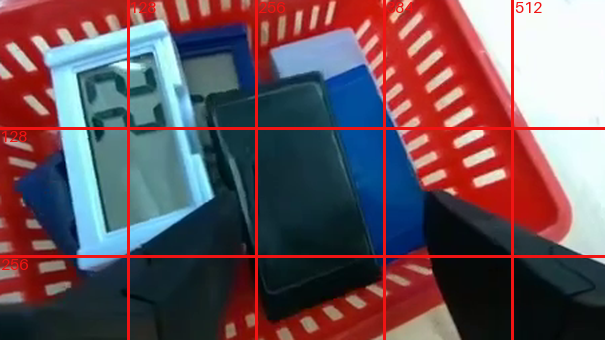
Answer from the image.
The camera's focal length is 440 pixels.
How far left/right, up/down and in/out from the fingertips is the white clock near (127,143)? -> Shift 57 mm to the left, 12 mm up and 15 mm forward.
